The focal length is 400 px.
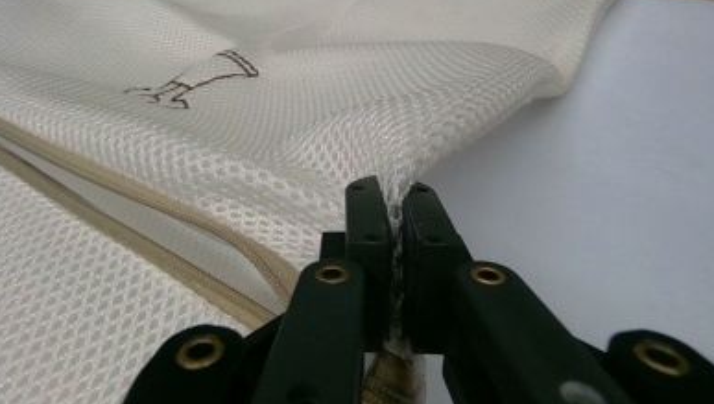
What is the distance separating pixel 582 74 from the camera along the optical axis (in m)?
0.26

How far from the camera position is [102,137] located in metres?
0.17

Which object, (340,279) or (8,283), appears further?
(8,283)

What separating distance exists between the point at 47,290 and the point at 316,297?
0.13m

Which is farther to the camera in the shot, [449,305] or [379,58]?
[379,58]

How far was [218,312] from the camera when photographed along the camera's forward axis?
0.12 m

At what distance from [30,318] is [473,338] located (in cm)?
15.2

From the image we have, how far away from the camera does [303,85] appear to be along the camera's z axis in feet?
0.79

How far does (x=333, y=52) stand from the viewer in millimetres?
253

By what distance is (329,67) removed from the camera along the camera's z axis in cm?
24.5

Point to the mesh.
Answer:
[238,133]

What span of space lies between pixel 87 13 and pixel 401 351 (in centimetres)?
35.5

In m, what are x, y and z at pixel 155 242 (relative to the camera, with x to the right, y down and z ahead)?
(-0.076, 0.015, 0.149)

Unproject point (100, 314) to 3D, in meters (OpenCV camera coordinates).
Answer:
(-0.085, 0.038, 0.132)

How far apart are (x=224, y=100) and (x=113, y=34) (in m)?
0.13

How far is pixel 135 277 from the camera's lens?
0.458 ft

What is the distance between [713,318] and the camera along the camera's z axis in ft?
0.55

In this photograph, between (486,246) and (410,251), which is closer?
(410,251)
